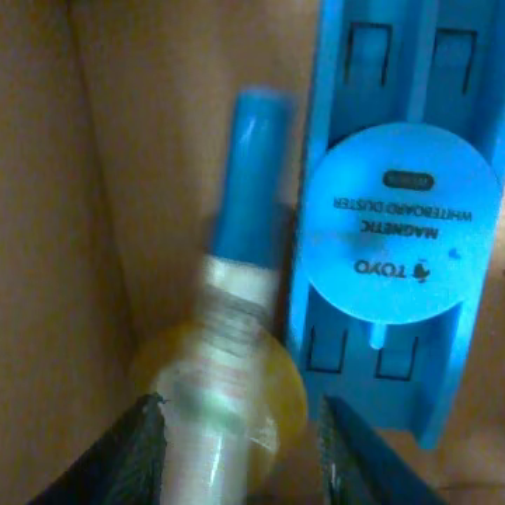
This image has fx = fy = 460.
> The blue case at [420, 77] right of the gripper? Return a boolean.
True
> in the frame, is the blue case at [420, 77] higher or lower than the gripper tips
Higher
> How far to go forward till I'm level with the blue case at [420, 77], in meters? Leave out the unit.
0.052
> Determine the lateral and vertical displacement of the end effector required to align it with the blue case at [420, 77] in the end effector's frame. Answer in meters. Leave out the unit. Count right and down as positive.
[0.045, -0.063]
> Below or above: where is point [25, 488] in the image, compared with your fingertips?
Below
